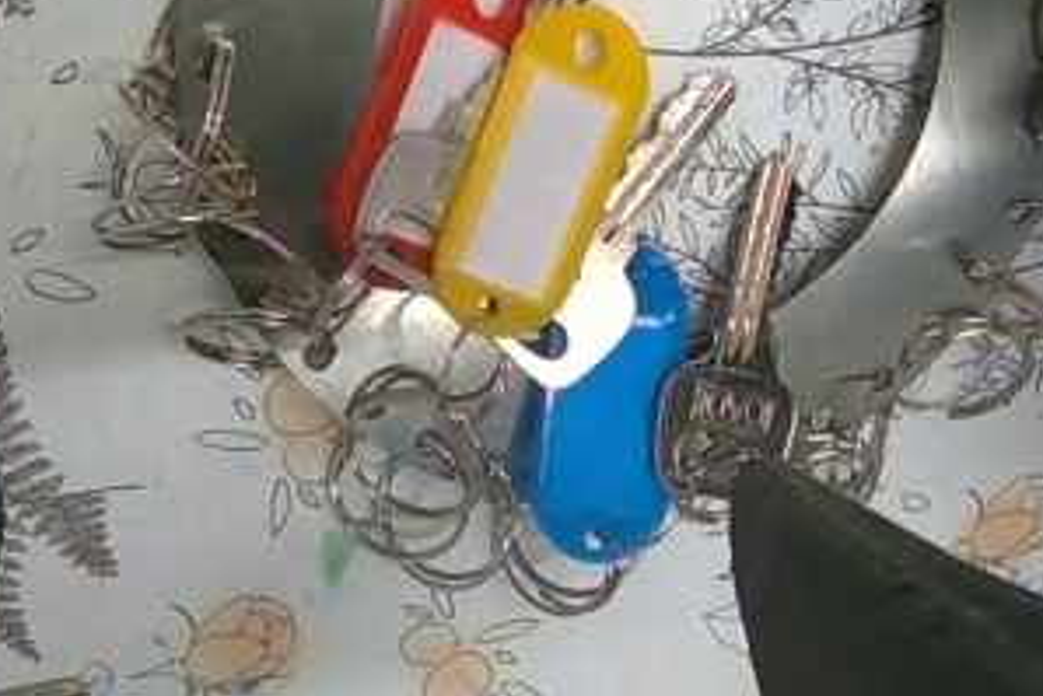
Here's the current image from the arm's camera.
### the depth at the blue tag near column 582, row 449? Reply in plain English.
20.4 cm, roughly.

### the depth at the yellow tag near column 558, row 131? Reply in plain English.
19.2 cm, roughly.

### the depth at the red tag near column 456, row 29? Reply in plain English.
18.8 cm, roughly.

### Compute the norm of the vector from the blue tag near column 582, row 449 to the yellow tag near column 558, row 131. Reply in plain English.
approx 4.7 cm

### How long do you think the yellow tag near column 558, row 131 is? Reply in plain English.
About 4.8 cm.

